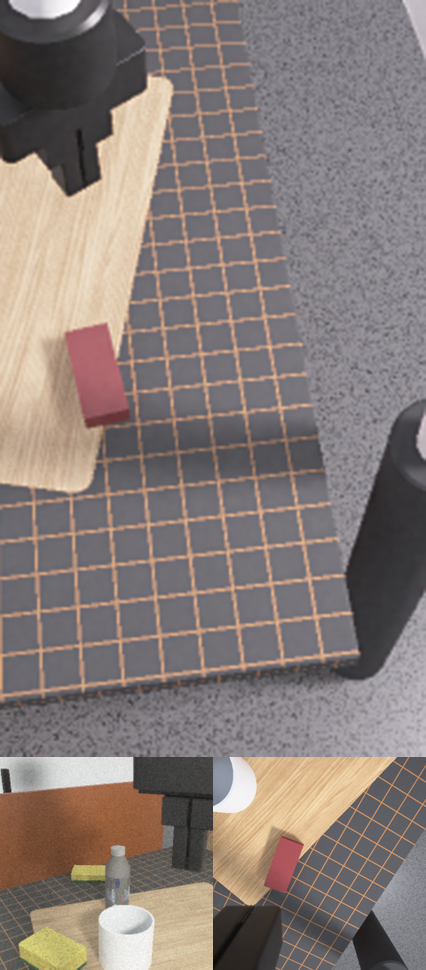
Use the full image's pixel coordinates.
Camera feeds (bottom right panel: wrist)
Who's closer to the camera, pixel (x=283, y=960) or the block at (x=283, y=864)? the block at (x=283, y=864)
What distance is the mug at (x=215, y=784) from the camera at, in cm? Its depth is about 30.3 cm.
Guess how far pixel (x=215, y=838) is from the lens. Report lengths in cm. 32.6 cm from the camera.
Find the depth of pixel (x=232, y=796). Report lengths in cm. Roughly 24.3 cm from the viewpoint.
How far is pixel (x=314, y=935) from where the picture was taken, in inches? Its depth is about 14.6 in.
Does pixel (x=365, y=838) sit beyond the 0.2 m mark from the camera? Yep
